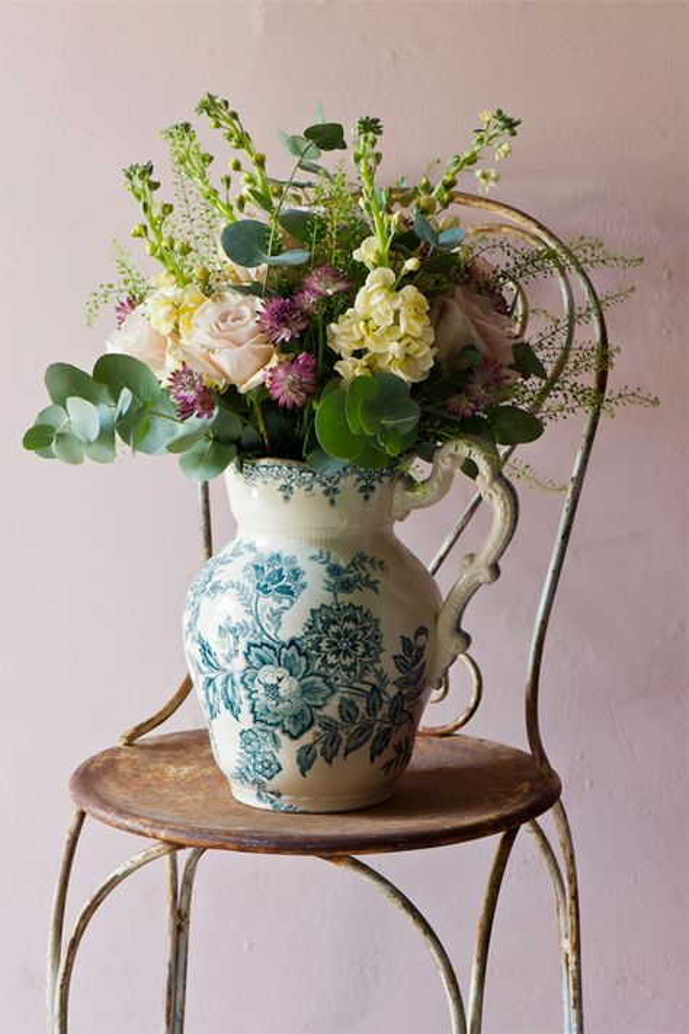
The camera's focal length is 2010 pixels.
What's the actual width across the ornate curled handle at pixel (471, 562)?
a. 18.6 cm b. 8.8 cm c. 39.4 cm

b

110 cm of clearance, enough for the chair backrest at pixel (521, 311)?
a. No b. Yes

b

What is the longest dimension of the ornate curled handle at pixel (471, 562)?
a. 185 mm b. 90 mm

a

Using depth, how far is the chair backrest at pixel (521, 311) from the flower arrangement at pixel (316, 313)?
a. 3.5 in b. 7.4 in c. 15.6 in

c

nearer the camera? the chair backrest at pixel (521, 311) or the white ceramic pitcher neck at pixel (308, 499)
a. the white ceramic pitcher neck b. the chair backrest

a

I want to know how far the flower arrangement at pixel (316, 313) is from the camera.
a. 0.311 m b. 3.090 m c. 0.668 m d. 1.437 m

d

